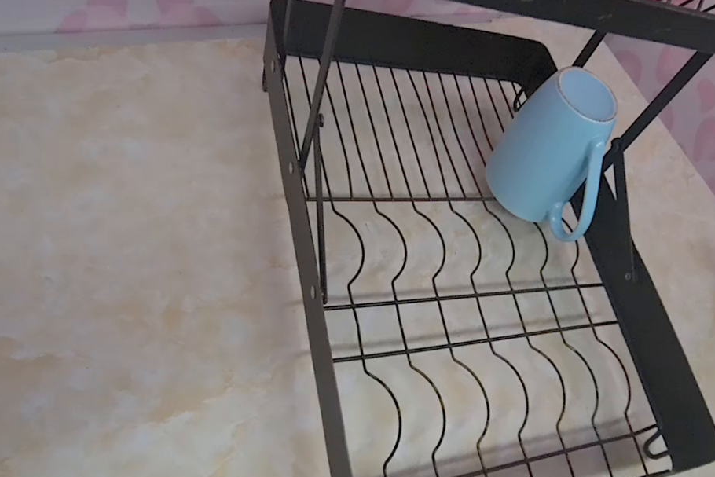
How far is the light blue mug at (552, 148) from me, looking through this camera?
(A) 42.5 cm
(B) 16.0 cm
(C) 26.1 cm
(A)
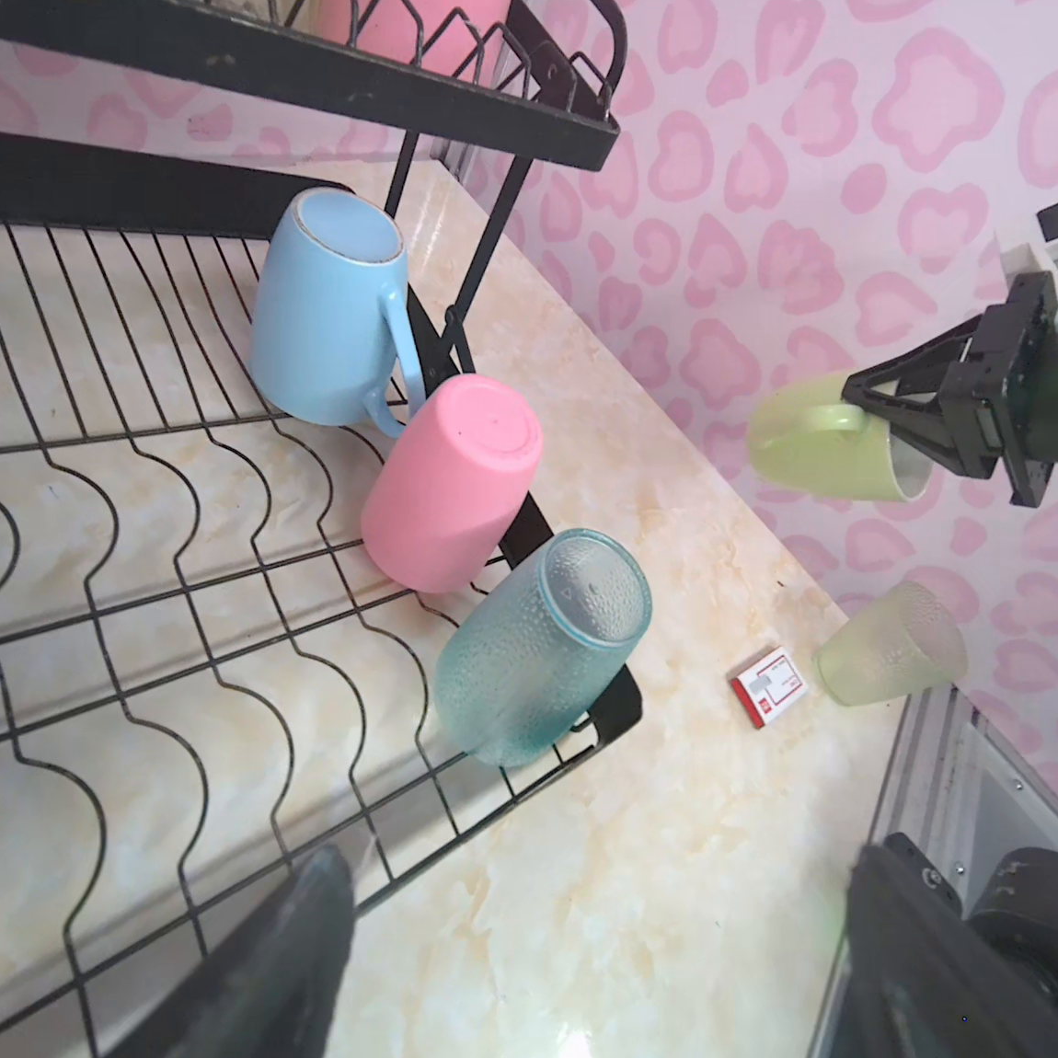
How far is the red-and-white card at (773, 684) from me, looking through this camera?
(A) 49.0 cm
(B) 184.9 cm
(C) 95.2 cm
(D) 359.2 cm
(A)
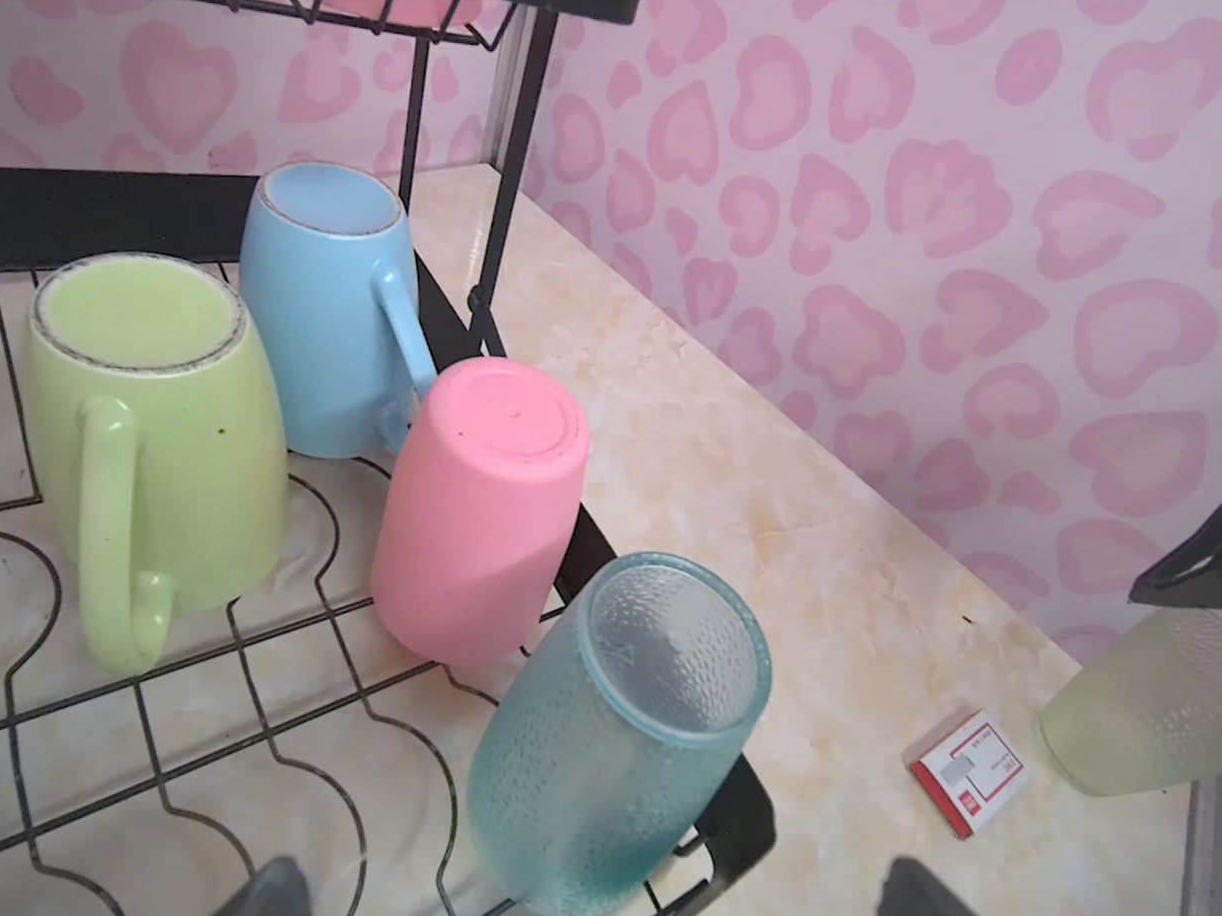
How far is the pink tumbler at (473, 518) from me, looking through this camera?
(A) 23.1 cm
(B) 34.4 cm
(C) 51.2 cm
(A)
